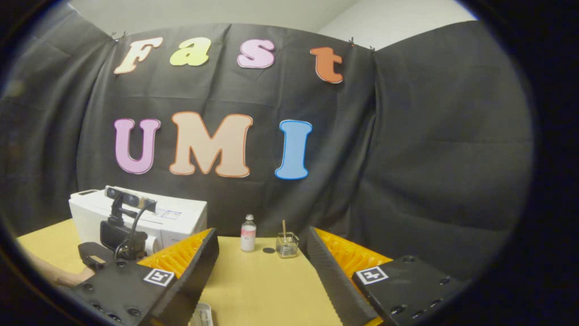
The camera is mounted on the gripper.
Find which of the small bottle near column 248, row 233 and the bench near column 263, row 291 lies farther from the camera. The small bottle
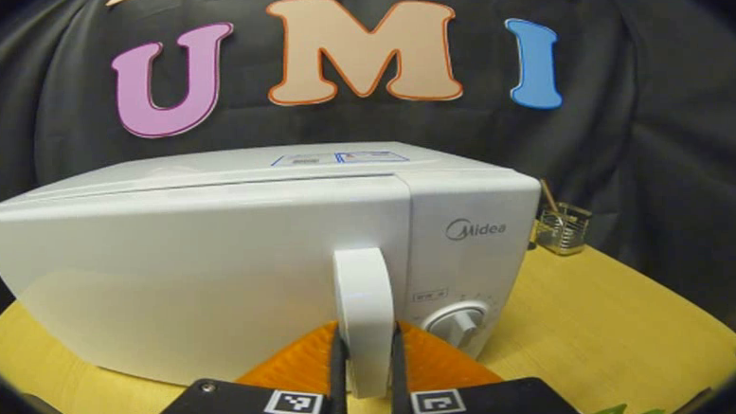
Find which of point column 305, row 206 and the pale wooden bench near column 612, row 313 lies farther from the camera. The pale wooden bench near column 612, row 313
